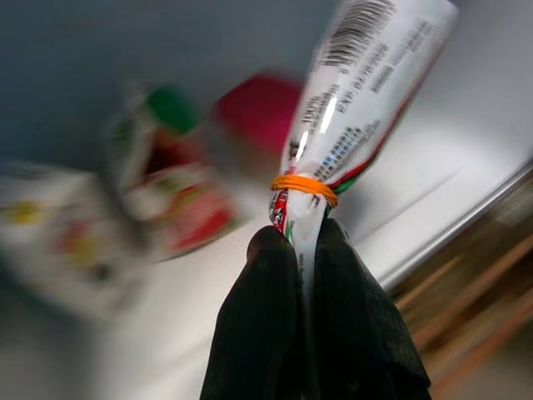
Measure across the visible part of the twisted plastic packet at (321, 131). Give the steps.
True span ≈ 2.6 cm
Edges: (293, 117), (374, 157)
Apparent span = √((374 − 293)² + (157 − 117)²) = 90 px
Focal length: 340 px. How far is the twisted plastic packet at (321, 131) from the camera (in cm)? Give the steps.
Depth = focal length × true span / apparent span = 340 × 2.6 / 90 = 9.8 cm
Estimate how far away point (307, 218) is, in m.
0.087
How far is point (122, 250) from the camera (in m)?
0.196
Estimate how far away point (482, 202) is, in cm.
28.0
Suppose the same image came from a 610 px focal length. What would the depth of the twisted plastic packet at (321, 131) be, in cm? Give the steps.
Depth = focal length × true span / apparent span = 610 × 2.6 / 90 = 17.6 cm
